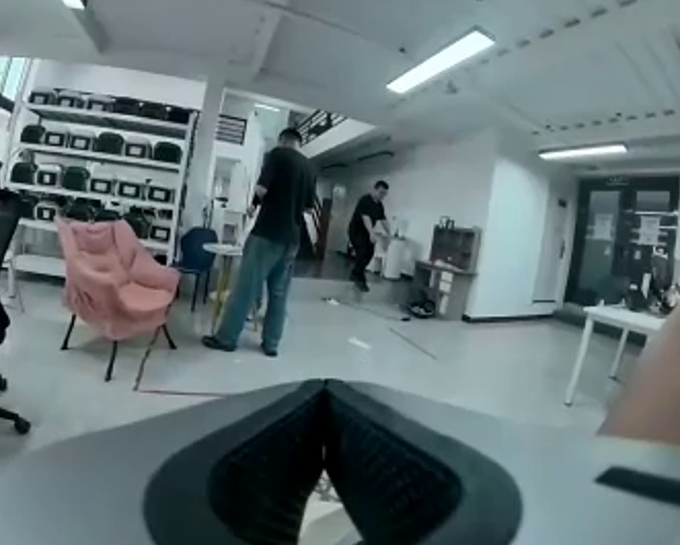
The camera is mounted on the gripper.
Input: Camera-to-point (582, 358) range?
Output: Around 2.07 m.
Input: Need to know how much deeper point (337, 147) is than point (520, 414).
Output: 3.23 m.
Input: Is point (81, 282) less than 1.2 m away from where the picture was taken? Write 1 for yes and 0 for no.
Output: 0
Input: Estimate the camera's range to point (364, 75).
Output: Depth: 3.21 m.
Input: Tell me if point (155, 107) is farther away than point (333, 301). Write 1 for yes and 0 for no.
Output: 0
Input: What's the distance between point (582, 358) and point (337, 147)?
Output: ~4.69 m
